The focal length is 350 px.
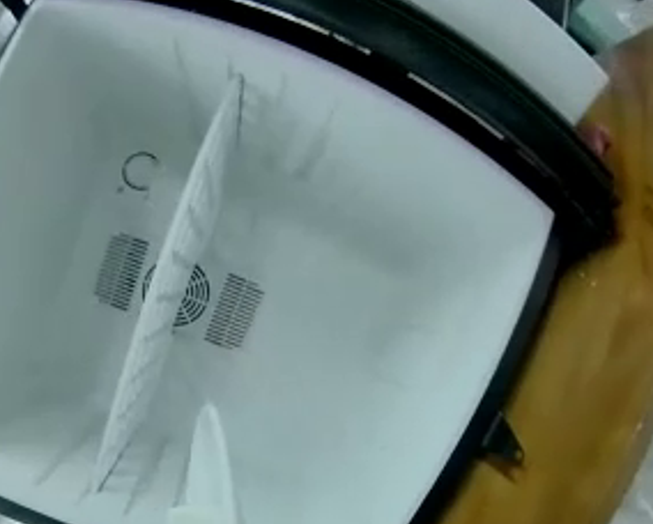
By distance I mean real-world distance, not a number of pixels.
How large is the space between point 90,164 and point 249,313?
0.279 metres

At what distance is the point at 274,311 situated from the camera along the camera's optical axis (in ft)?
1.375

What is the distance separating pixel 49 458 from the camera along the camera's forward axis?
212mm

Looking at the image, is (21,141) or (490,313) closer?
(21,141)

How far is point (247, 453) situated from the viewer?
37.0cm

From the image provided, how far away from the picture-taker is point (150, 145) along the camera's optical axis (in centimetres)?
41.0

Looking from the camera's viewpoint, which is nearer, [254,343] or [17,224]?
[17,224]

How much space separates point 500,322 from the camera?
0.398 m

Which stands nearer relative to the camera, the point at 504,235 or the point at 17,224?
the point at 17,224

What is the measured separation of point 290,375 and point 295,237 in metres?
0.169

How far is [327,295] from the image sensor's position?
441 mm

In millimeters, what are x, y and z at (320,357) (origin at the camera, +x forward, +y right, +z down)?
(428, -4, 117)

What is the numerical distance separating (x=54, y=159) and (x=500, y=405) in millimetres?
588

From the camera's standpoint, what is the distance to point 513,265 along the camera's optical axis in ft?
1.338

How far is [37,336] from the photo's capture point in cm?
31.9

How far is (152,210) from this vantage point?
0.404 meters

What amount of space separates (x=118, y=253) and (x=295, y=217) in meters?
0.222

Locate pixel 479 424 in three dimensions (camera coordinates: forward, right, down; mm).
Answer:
(384, 191, 177)

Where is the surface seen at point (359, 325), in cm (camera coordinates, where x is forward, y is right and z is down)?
(44.8, 4.4, 7.8)

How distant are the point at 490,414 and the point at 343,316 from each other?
21.5 centimetres

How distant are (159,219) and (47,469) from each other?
1.029ft
